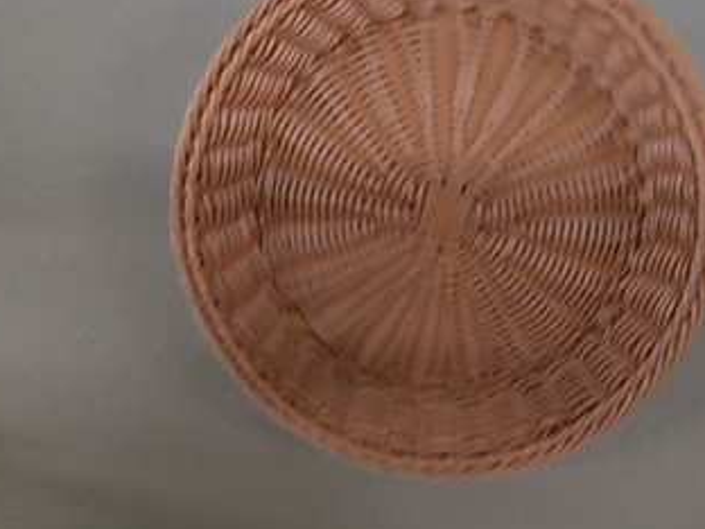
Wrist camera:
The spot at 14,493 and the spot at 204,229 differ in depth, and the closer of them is the spot at 204,229.
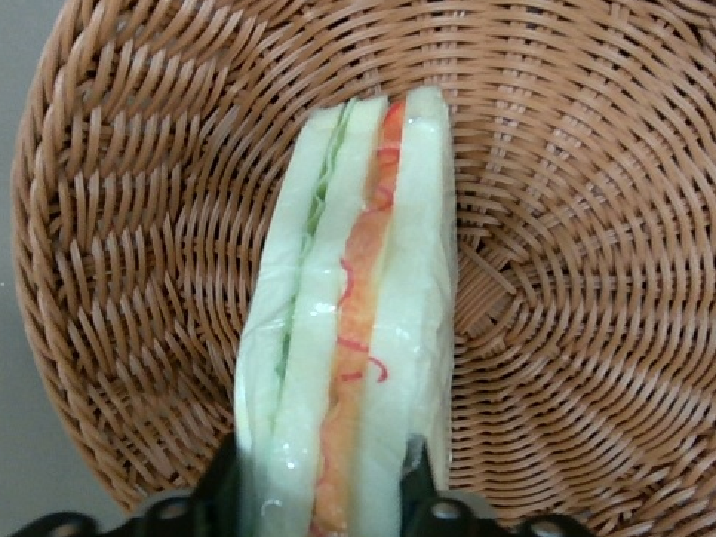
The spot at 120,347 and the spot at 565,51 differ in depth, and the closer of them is the spot at 565,51.
